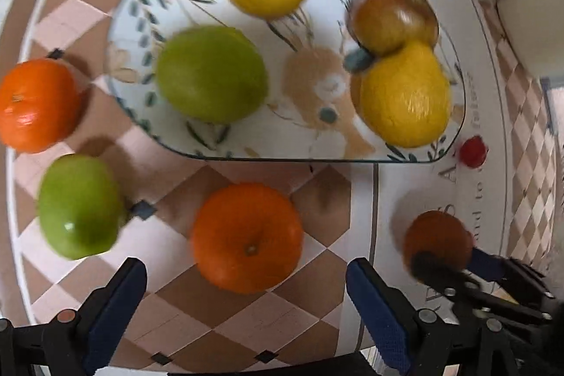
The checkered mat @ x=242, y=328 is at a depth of 0.177m.
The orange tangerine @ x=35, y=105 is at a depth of 0.116m.
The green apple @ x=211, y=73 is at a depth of 0.115m.
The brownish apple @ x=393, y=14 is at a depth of 0.121m.
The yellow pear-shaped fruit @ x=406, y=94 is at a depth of 0.119m.
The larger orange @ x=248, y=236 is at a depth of 0.129m.
